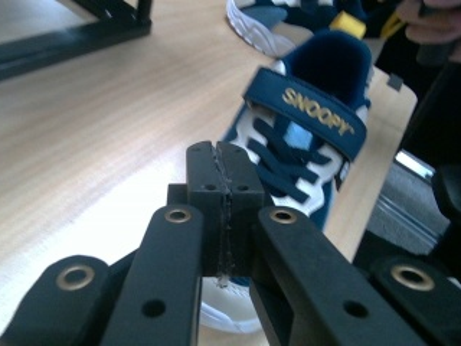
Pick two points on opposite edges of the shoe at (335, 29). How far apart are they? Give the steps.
Physical size ≈ 18.0 cm
Edge pixels: (234, 29), (395, 29)
Apparent size = 395 - 234 = 161 px
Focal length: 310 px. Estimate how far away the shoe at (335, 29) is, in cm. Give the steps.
Depth = focal length × physical size / apparent size = 310 × 18.0 / 161 = 34.7 cm
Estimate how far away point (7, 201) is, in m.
0.181
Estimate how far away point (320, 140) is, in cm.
17.5
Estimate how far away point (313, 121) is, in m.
0.166
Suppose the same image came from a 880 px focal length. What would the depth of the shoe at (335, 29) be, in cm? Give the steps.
Depth = focal length × physical size / apparent size = 880 × 18.0 / 161 = 98.4 cm
